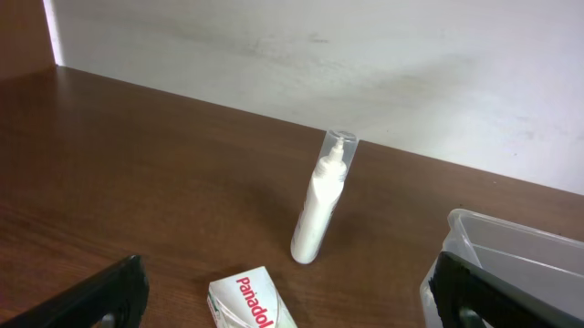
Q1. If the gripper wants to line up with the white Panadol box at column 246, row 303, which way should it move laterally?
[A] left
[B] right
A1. A

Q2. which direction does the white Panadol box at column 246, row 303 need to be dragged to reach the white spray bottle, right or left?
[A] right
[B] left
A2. A

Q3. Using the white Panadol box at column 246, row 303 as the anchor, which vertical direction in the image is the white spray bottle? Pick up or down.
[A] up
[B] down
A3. A

